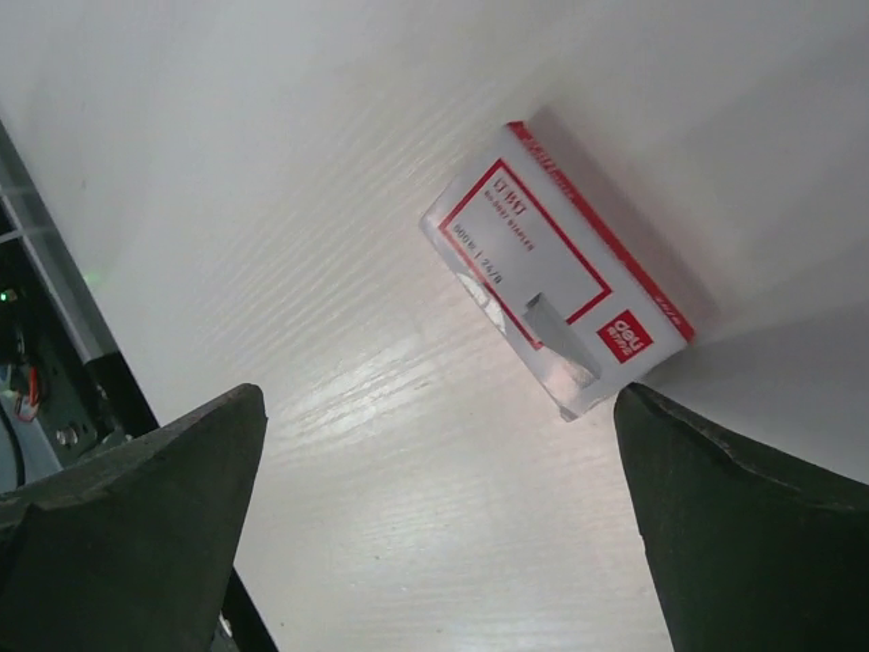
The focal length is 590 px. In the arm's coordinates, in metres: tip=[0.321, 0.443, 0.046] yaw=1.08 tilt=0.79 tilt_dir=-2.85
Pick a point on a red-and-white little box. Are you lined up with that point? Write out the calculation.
Red-and-white little box: pixel (557, 285)
Going straight down, the gripper lands at: (503, 351)
Gap right in the picture ≈ 0.020 m
Gap up in the picture ≈ 0.026 m
Picture right, in the arm's axes = (cos(yaw), sin(yaw)) = (cos(1.08), sin(1.08)) = (0.471, 0.882)
Picture up, in the arm's axes = (-sin(yaw), cos(yaw)) = (-0.882, 0.471)
Move = gap right × picture right + gap up × picture up = 0.020 × (0.471, 0.882) + 0.026 × (-0.882, 0.471) = (-0.014, 0.030) m
New position = tip + move = (0.321, 0.443) + (-0.014, 0.030) = (0.307, 0.473) m
Distance to move = √((-0.014)² + 0.030²) = 0.033 m
Lined up (within 0.02 m)? 0.033 ≥ 0.02, so no
